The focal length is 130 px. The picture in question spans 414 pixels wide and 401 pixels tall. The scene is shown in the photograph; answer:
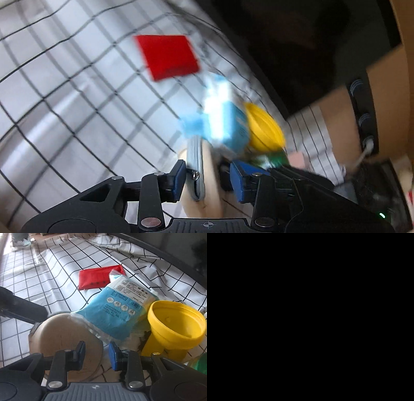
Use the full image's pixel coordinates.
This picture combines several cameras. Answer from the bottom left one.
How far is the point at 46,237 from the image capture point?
0.616 meters

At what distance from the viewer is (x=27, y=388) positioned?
4.9cm

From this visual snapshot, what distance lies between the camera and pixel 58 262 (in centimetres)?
34.6

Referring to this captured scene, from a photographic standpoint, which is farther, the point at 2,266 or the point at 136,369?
the point at 2,266

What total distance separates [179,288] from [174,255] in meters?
0.089

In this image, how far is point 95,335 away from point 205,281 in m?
0.238

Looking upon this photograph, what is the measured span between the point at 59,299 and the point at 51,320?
153 millimetres

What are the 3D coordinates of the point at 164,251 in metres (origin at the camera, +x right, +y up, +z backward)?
(0.144, 0.150, -0.269)

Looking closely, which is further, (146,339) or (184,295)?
(184,295)

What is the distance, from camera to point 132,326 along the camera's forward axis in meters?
0.176

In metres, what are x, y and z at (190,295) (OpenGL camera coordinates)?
(0.214, 0.049, -0.286)

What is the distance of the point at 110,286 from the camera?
0.193 meters

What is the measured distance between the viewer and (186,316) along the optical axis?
0.593 feet

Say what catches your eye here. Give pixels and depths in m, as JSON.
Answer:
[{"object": "blue packet", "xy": [112, 313], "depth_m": 0.175}, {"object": "yellow funnel", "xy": [176, 326], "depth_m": 0.184}]

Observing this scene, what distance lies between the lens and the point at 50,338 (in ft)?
0.461

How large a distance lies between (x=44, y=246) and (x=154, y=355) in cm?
60.1

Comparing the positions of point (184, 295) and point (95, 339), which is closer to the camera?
point (95, 339)

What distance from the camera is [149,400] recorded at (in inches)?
1.92
